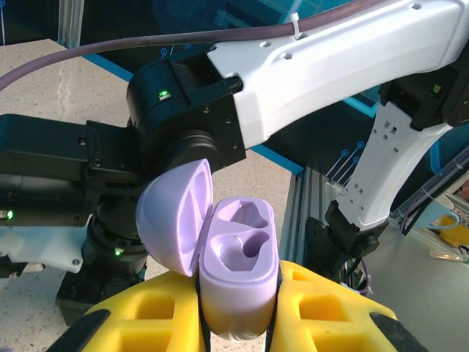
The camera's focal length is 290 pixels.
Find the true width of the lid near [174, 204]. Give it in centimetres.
2.0cm

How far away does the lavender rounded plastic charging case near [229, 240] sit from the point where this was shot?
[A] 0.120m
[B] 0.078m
[B] 0.078m

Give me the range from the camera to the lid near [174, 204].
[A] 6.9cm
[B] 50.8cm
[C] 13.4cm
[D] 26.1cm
[A] 6.9cm

